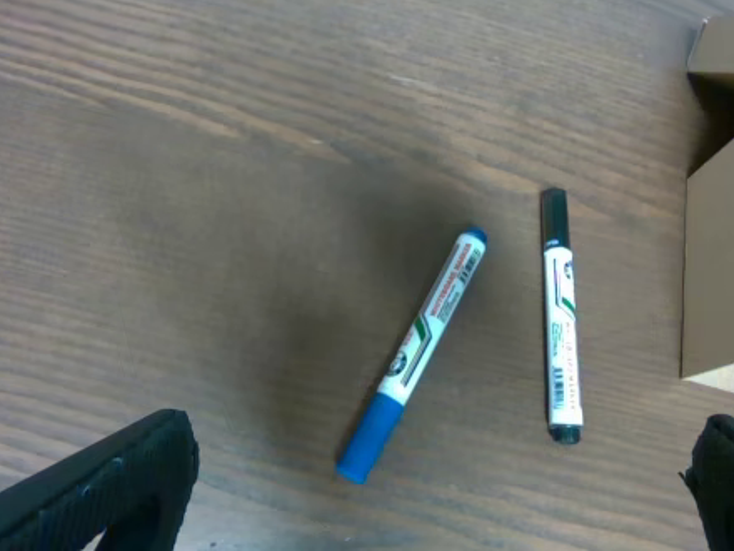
The straight-line distance between the gripper tips and the blue marker located at (x=379, y=419) is 0.159m.
